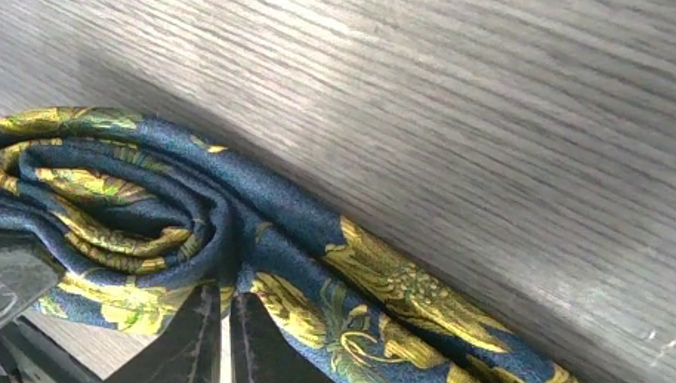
dist point x=317, y=261 to point x=516, y=349 (cm): 4.1
camera range gap point x=395, y=225 over point x=428, y=9 (cm): 2.8
point x=516, y=349 or point x=76, y=40 in front: point x=516, y=349
depth of point x=454, y=365 (cm): 12.4
